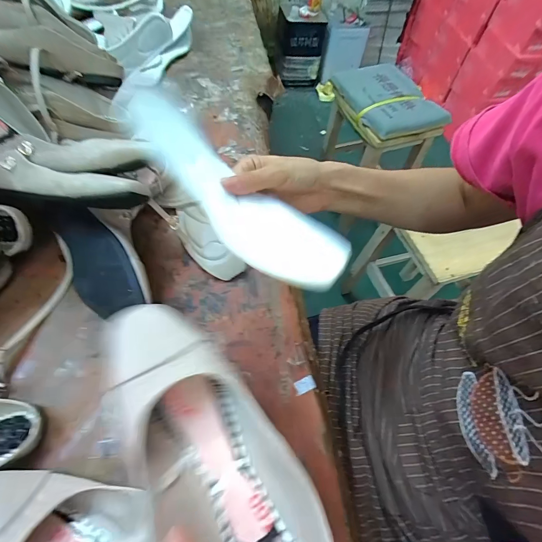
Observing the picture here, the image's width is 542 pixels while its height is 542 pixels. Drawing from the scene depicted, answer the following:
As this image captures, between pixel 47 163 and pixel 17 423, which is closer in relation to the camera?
pixel 17 423

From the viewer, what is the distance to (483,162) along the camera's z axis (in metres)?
0.292

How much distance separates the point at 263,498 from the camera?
22.9cm

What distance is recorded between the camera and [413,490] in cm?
34.0

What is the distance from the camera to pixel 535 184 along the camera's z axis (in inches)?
9.54

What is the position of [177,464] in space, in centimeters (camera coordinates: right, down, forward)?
(-6.9, 14.3, 22.6)

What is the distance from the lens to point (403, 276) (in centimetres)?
123.9

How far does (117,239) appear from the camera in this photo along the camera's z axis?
37.1 centimetres

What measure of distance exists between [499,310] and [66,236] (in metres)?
0.477

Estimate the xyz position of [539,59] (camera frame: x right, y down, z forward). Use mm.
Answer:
(1112, -877, 1274)

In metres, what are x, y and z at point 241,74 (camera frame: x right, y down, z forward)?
(-0.066, -0.431, 0.676)

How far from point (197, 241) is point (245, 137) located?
269mm

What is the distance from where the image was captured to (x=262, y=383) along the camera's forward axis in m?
0.366

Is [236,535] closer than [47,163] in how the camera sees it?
Yes

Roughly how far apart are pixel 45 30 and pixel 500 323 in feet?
2.221

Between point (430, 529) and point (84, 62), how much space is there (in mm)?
784

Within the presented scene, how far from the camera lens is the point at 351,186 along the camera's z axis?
1.092 feet

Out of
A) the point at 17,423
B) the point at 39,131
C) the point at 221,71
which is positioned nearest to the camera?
the point at 17,423

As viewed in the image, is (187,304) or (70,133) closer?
(187,304)

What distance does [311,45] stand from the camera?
1.691 m

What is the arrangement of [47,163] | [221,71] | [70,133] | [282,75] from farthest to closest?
[282,75] → [221,71] → [70,133] → [47,163]

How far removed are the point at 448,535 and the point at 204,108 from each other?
75.7 cm

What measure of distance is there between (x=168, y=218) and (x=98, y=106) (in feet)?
0.868
